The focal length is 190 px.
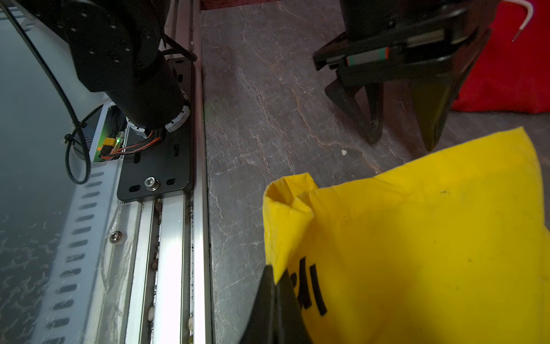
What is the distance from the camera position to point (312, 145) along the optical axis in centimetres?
21.8

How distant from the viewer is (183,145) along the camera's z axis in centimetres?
20.8

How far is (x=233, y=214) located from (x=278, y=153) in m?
0.078

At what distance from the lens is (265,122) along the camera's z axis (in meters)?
0.236

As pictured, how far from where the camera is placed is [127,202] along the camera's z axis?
0.187 m

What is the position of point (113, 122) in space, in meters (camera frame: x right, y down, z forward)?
(-0.195, -0.051, 0.236)

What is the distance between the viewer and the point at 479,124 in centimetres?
22.9

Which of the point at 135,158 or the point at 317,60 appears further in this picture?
the point at 135,158

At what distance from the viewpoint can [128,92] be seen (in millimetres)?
164

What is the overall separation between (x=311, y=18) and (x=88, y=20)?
1.112 ft

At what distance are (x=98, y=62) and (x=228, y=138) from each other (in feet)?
0.399

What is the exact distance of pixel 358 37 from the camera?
133 millimetres

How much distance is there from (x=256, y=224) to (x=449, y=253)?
0.156 m

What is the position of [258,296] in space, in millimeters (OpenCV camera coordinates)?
(-5, 46, 73)

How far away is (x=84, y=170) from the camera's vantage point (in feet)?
0.677

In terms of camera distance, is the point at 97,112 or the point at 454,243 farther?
the point at 97,112

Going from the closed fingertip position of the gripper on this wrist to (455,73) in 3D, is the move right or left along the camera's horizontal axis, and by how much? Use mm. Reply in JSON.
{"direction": "right", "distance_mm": 104}

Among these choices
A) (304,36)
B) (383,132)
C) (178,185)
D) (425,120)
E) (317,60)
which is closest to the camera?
(425,120)

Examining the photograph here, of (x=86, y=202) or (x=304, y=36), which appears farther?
(x=304, y=36)

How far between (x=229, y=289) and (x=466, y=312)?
0.173 metres

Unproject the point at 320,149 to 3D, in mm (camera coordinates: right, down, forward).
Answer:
(55, -19, 216)

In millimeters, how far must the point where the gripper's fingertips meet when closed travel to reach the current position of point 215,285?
87

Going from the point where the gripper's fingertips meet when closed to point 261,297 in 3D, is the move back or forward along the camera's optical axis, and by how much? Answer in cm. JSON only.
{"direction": "back", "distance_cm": 2.3}

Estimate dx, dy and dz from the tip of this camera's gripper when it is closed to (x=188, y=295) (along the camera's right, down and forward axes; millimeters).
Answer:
(-66, 46, 62)

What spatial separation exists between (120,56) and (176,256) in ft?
0.488

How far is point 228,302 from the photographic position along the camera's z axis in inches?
5.99

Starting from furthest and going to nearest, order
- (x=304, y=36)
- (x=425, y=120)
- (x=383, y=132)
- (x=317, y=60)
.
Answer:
(x=304, y=36), (x=383, y=132), (x=317, y=60), (x=425, y=120)
